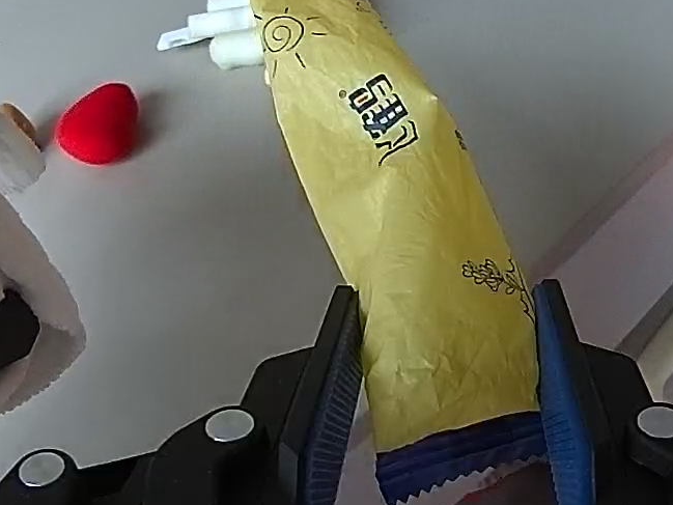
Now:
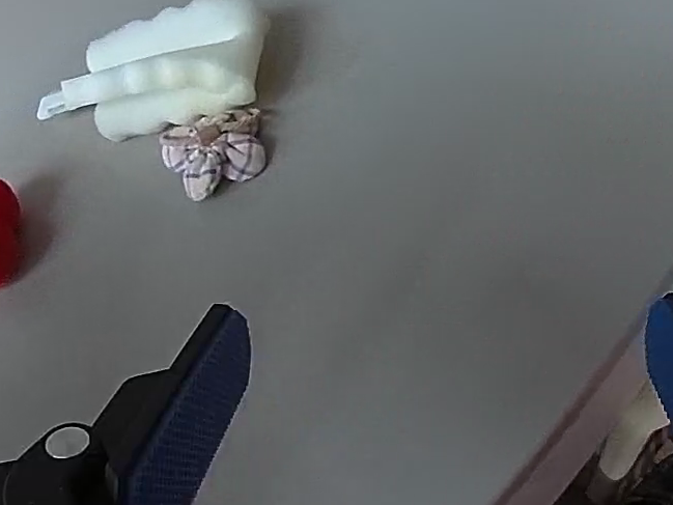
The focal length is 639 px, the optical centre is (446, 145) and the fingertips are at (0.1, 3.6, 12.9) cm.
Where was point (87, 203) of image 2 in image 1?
[198, 110]
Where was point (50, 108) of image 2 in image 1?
[170, 41]
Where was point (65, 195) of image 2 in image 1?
[179, 104]
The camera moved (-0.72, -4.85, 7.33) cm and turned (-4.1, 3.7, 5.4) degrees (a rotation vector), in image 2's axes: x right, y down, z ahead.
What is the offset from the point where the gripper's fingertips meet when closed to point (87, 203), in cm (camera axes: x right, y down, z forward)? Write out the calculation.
Same point in image 1: (198, 110)
Lens distortion: too large to triangulate
Estimated depth ≈ 22.0 cm
Right of the camera ≈ -14.0 cm
Down from the camera ≈ 2.3 cm
Offset = (right, down, depth) - fingertips = (-14.0, 2.3, 22.0) - (0.1, 3.6, 12.9) = (-14.1, -1.3, 9.1) cm
Between the fingers? no
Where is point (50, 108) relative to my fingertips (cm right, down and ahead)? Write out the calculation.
Same point in image 1: (170, 41)
Lens distortion: large, but it mostly cancels out here
With the camera's turn undone = (170, 41) rotated by (4.1, -3.7, -5.4) degrees = (104, 19)
Shift in y = 19 - 108 = -89 px
Pixels from centre = 19 - 145 = -126 px
Depth = (focal length * move down - pixels from centre * move ahead) / shift = (639 * (-4.85) - (-126) * 7.33) / (-89) = (-3099.15 - (-923.58)) / (-89) = -2175.57 / (-89) = 24.4 cm
Right of the camera ≈ -17.6 cm
Down from the camera ≈ -1.6 cm
Offset = (right, down, depth) - fingertips = (-17.6, -1.6, 24.4) - (0.1, 3.6, 12.9) = (-17.7, -5.2, 11.5) cm
Between the fingers? no
